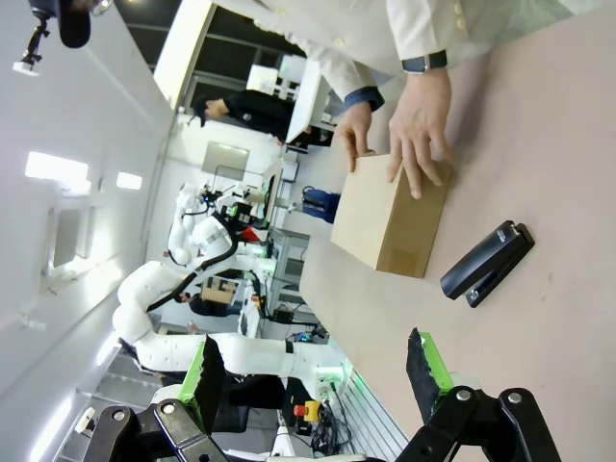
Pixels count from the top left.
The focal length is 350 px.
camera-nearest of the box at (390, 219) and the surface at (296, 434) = the box at (390, 219)
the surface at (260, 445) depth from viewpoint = 3.738 m
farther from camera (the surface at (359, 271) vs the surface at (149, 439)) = the surface at (359, 271)
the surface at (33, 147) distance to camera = 1.846 m
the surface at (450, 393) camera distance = 0.099 m
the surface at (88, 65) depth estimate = 2.252 m
